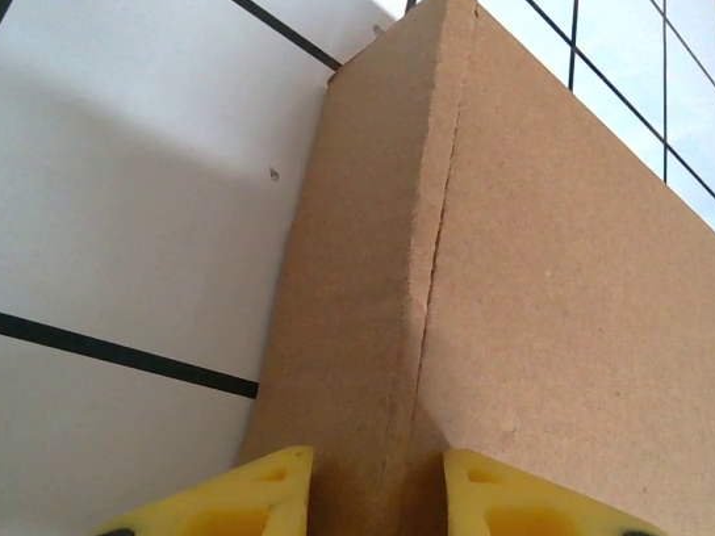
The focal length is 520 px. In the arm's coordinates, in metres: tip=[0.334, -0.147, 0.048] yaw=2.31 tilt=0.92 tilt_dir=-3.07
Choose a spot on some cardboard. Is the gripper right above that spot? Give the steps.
Cardboard: at (498, 290)
Where the gripper would land: (370, 475)
Gap right in the image: about 0.025 m
Gap up in the image: about 0.035 m
Image right, in the arm's axes = (cos(yaw), sin(yaw)) = (cos(2.31), sin(2.31)) = (-0.674, 0.739)
Image up, in the arm's axes = (-sin(yaw), cos(yaw)) = (-0.739, -0.674)
Move = gap right * image right + gap up * image up = 0.025 * (-0.674, 0.739) + 0.035 * (-0.739, -0.674) = (-0.043, -0.005) m
New position = tip + move = (0.334, -0.147) + (-0.043, -0.005) = (0.291, -0.152) m
Length of the move = sqrt((-0.043)^2 + (-0.005)^2) = 0.043 m
Lined up (within 0.02 m)? 0.043 >= 0.02, so no
